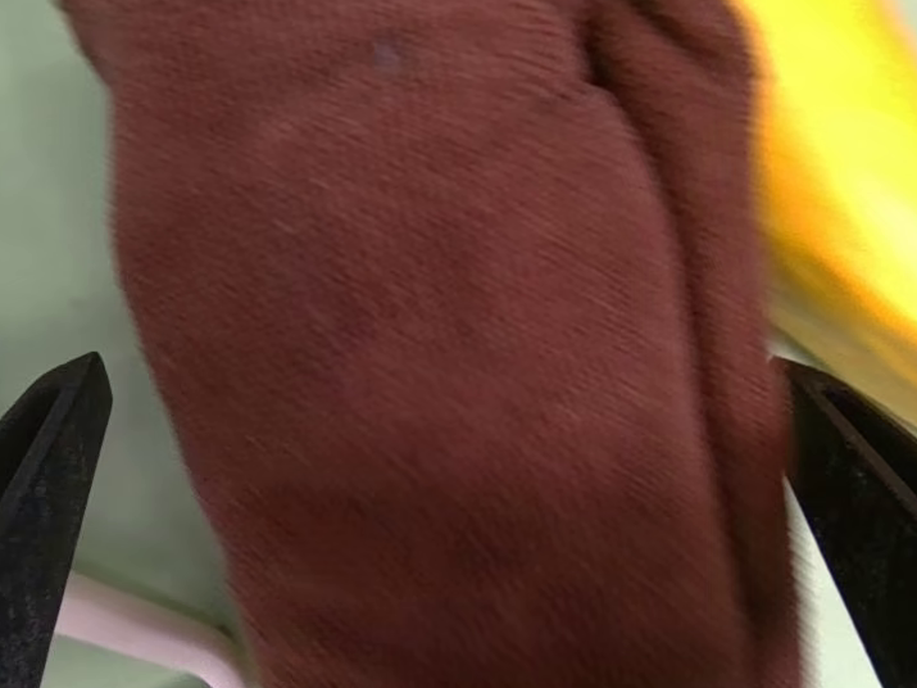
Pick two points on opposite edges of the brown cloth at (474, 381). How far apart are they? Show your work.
True size ≈ 7.5 cm
Edge pixels: (170, 412), (765, 352)
Apparent size = √((765 - 170)² + (412 - 352)²) = 598 px
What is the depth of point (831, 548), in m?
0.108
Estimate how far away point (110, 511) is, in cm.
14.9
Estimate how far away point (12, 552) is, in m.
0.086
